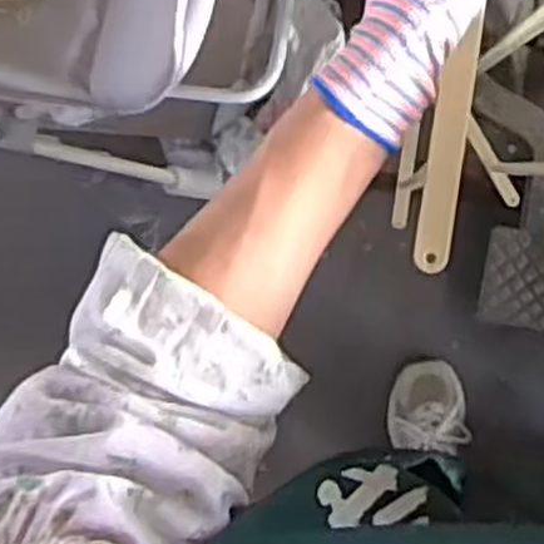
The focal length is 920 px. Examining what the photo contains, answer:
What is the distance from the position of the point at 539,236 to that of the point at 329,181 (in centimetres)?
105.5

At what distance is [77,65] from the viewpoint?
2.642 ft

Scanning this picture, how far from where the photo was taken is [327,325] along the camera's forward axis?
5.110 ft

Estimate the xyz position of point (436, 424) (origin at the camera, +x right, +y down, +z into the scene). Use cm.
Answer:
(25.8, 23.6, 145.5)

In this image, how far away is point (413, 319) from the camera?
1.519 m

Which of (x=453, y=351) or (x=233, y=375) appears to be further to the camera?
(x=453, y=351)

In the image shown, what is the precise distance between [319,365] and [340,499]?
45.21 inches

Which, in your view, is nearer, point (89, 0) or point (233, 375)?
point (233, 375)

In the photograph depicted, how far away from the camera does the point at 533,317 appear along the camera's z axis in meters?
1.454

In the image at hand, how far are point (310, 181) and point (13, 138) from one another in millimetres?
829

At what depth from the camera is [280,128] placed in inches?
16.84

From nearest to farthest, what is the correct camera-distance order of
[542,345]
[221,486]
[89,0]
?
[221,486] → [89,0] → [542,345]

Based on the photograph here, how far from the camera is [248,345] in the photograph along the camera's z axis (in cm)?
42.4

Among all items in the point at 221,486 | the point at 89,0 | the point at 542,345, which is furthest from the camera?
the point at 542,345

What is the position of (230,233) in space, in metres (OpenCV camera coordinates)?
(-0.018, -0.018, 0.432)

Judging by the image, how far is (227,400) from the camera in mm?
419

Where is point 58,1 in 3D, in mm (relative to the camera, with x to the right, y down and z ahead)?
(-186, -238, 824)

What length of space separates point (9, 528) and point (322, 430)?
1246mm

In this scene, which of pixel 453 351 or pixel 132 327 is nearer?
pixel 132 327

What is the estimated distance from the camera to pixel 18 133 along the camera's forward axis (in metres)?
1.178

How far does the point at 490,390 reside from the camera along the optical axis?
4.982ft

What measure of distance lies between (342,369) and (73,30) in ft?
2.918

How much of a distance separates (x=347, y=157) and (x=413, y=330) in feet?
3.693
